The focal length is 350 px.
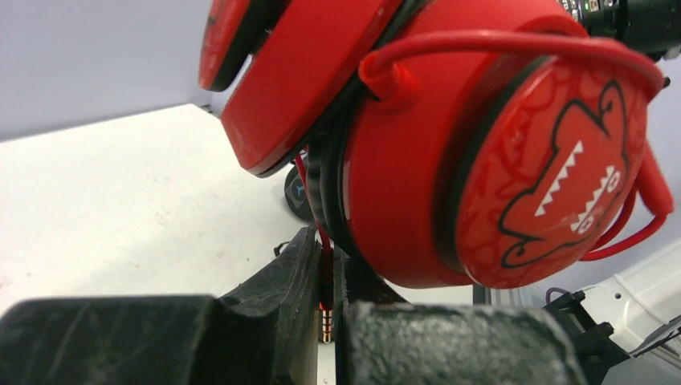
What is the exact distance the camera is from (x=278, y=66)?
87mm

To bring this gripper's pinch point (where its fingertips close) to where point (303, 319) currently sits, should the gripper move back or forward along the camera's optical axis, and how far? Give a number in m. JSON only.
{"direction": "back", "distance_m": 0.066}

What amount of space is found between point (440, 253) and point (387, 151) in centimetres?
3.0

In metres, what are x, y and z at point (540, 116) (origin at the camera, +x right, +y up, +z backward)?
(0.044, 0.017, -0.074)

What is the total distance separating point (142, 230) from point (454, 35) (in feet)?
1.520

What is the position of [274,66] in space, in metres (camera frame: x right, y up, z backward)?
(-0.016, 0.033, -0.088)

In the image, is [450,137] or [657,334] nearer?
[450,137]

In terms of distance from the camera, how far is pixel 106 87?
0.567 meters

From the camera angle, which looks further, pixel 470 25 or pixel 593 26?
pixel 593 26

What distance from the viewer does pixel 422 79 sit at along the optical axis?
0.076 metres

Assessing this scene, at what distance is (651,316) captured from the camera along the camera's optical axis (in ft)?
1.204

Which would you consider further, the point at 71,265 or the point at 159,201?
the point at 159,201

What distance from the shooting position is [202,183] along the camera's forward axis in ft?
1.842

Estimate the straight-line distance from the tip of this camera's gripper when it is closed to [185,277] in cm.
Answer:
32.1

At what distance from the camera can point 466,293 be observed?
61.0 centimetres

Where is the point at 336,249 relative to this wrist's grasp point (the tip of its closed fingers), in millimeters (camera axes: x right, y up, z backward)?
(4, 0, 36)

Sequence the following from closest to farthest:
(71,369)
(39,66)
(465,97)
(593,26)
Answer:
(71,369) < (465,97) < (593,26) < (39,66)

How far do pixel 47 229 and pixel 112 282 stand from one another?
10.3 centimetres

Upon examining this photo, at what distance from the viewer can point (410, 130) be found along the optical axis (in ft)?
0.257

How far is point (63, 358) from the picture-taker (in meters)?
0.031

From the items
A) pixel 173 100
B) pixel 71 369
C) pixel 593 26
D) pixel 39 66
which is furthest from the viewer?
pixel 173 100

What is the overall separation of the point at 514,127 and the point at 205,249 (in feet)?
1.449

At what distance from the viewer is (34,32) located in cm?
43.5

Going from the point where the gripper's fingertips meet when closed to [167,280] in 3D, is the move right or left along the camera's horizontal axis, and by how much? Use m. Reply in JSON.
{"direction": "left", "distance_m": 0.190}

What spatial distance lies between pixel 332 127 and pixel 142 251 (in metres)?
0.407

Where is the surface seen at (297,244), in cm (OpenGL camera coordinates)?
(-1.4, -1.7, -12.2)
